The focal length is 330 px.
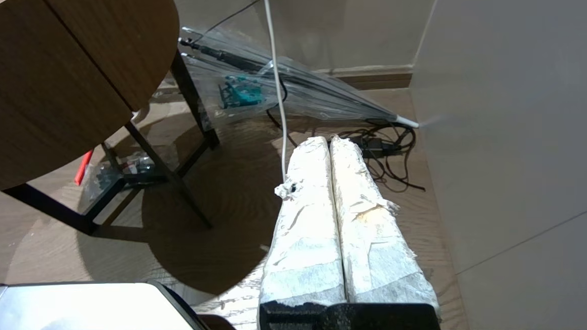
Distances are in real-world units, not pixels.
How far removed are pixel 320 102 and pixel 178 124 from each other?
42.1 centimetres

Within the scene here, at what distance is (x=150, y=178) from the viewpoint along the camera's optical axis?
2.711 ft

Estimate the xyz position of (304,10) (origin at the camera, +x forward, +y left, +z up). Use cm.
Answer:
(68.4, -2.4, 32.3)

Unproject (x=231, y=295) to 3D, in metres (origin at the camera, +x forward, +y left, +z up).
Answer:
(0.691, 0.131, -0.278)

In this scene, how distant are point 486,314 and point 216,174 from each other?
0.652 m

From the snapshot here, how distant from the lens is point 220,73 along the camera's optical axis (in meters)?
0.786

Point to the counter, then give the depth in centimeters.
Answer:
[49, 75], 28.1 centimeters

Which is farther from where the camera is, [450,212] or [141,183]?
[141,183]

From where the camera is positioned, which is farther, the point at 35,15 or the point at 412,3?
the point at 412,3

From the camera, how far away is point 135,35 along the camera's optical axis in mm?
333

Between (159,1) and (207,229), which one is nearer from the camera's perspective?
(159,1)

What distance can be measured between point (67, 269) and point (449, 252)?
83.3 cm

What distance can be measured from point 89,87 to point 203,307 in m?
0.523

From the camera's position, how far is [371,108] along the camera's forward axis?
31.24 inches

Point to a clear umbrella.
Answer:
[312,94]

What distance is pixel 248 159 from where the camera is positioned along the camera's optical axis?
0.868 metres

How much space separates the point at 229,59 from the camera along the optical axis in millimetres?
784

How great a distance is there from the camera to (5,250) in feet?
2.536

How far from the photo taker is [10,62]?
0.254 meters
